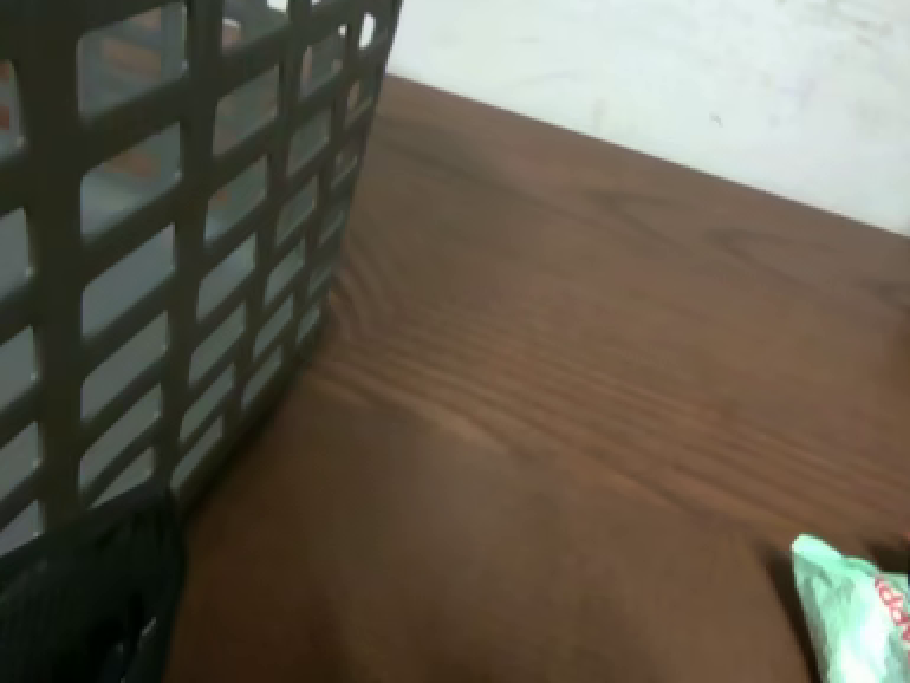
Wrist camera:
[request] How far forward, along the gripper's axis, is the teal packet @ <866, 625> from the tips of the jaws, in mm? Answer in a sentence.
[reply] Measured along the approach axis, the fingertips are short of the teal packet @ <866, 625> by 109mm.
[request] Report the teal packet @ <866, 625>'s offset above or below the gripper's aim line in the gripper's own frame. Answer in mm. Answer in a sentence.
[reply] The up/down offset of the teal packet @ <866, 625> from the tool axis, in the gripper's frame, is 156mm down.
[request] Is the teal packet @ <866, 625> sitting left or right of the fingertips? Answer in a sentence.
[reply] The side of the gripper that the teal packet @ <866, 625> is on is the right.
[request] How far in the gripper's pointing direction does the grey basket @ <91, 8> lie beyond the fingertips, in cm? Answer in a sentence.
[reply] Along the tool axis, the grey basket @ <91, 8> sits beyond the tool tip by 4.1cm.
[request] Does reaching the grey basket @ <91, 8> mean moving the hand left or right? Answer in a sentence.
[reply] For alignment with the grey basket @ <91, 8>, the direction of travel is left.
